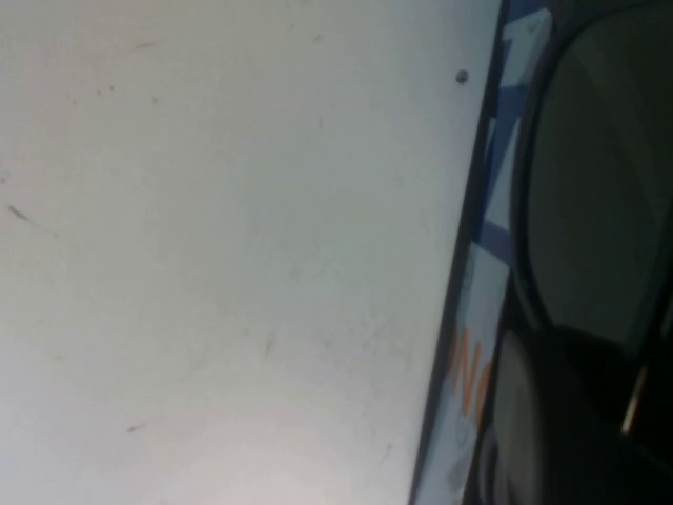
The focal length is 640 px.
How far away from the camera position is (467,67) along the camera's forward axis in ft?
0.531

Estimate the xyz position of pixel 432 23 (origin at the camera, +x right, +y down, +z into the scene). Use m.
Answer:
(0.025, -0.061, 0.161)

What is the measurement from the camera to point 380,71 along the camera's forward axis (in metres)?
0.162

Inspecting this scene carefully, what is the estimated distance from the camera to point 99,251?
0.166m

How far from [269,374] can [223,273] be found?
31 mm

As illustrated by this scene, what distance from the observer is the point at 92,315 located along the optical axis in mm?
170

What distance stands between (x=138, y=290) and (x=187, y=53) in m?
0.062

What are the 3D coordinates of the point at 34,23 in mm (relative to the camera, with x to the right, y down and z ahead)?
(-72, -58, 155)

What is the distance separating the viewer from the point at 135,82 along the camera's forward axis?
0.158 m

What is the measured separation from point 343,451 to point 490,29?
120 mm

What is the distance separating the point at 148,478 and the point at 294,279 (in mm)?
71

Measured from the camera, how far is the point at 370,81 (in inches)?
6.39

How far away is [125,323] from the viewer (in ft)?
0.559

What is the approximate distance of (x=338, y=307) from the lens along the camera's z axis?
173 mm
